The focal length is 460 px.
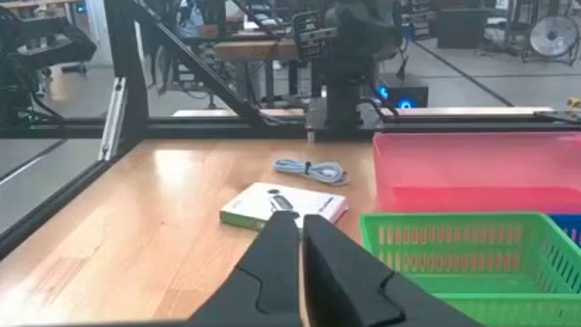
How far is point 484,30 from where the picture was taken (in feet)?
13.963

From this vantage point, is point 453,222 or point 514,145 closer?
point 453,222

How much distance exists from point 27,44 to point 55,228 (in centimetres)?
47.8

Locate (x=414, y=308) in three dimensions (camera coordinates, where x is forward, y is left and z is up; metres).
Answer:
(0.064, -0.017, -0.020)

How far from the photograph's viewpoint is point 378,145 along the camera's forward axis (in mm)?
564

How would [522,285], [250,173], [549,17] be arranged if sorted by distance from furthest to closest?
[549,17], [250,173], [522,285]

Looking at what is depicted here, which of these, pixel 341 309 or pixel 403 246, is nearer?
pixel 341 309

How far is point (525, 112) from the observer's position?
2.700ft

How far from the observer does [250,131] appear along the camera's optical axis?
78.4 centimetres

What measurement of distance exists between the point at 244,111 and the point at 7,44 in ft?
1.419

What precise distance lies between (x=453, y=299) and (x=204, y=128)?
580 millimetres

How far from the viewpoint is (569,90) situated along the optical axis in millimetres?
3764

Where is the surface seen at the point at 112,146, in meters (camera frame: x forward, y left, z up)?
(0.708, 0.283, 0.027)

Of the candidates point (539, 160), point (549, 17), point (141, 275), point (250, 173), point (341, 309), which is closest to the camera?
point (341, 309)

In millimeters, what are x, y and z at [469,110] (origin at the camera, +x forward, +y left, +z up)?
(878, -342, 102)

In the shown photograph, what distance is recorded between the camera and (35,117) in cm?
83.8

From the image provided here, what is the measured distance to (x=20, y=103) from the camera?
810mm

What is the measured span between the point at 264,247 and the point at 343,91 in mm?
679

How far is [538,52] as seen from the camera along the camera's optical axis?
4263 mm

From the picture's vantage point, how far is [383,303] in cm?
6.6

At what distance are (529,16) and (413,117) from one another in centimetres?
410.1

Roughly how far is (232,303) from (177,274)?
37.3 centimetres

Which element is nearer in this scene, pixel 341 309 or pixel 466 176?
pixel 341 309
